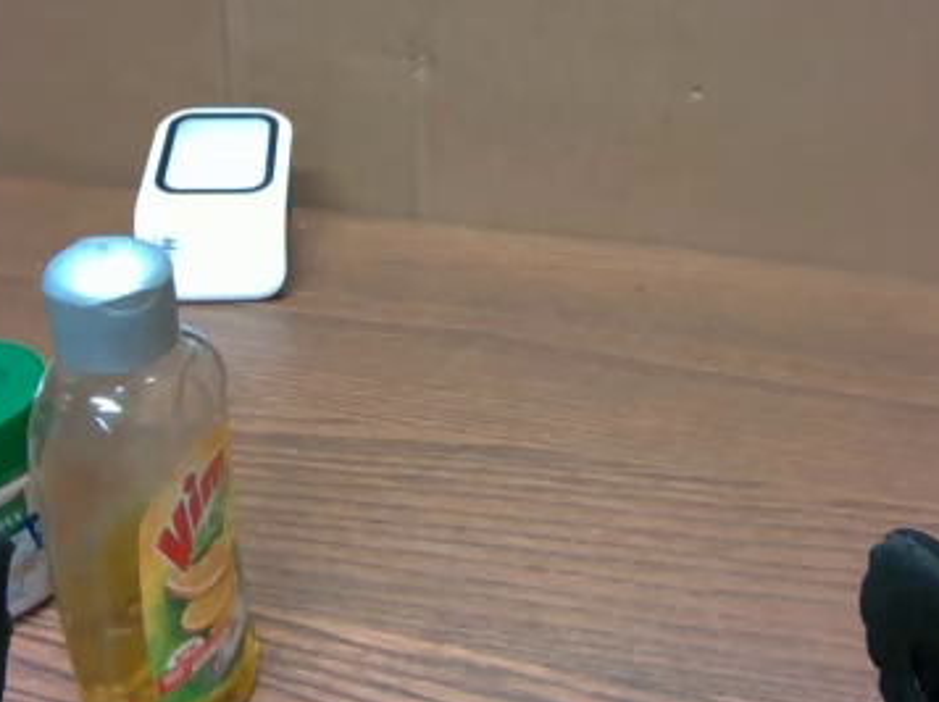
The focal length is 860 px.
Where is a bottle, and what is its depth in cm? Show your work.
Position in the image: (130, 445)
Edge pixels: (40, 498), (231, 476)
Size in pixels = sqrt((231 - 40)**2 + (498 - 476)**2) = 192 px
Physical size ~ 4.9 cm
Distance from the camera = focal length * physical size / size in pixels = 860 * 4.9 / 192 = 21.9 cm
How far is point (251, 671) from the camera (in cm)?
28.0
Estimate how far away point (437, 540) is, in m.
0.352
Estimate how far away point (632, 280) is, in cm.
57.3
